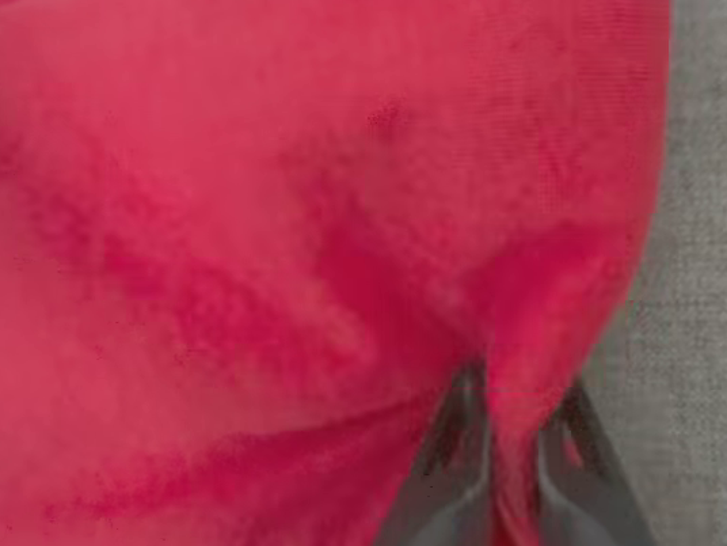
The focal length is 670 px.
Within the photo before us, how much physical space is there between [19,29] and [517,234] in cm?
7.8

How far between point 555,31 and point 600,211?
0.022 metres

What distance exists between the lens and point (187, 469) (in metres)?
0.108

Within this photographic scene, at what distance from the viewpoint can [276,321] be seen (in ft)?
0.328

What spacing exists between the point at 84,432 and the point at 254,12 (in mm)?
65

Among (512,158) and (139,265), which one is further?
(139,265)

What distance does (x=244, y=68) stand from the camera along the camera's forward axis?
0.095 meters

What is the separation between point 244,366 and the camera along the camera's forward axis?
10.2 cm

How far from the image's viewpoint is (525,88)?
8.1 centimetres

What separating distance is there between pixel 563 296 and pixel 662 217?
19 mm

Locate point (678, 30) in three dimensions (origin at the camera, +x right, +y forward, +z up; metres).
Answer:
(0.041, 0.083, 0.033)

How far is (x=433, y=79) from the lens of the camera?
0.278ft

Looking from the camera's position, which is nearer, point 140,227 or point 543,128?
point 543,128

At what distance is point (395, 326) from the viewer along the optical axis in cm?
9.6

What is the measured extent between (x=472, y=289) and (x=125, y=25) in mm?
59

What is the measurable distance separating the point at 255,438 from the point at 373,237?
3.5cm

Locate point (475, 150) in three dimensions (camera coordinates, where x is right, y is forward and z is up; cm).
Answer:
(1.4, 8.4, 1.5)

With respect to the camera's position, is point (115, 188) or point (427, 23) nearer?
point (427, 23)

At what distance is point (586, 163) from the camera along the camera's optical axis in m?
0.080

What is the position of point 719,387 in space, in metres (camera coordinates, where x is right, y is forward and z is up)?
(0.049, 0.085, -0.016)

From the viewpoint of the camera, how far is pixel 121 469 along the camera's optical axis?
11.0cm
